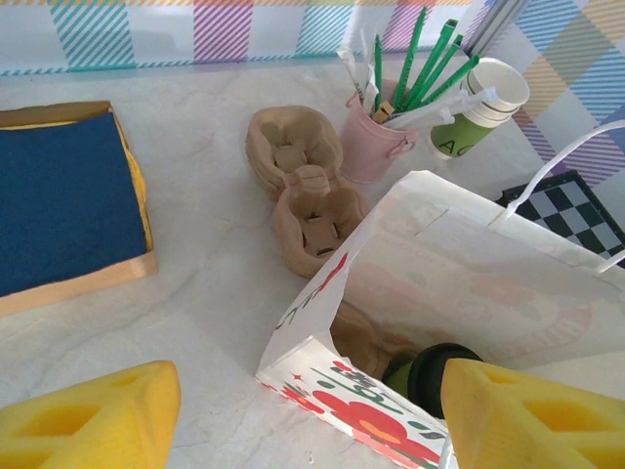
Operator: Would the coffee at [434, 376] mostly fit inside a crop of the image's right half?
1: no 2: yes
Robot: 2: yes
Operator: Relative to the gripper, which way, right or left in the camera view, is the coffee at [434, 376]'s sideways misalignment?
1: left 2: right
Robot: 2: right
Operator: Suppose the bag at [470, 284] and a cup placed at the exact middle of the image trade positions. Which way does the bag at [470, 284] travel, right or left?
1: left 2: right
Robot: 1: left
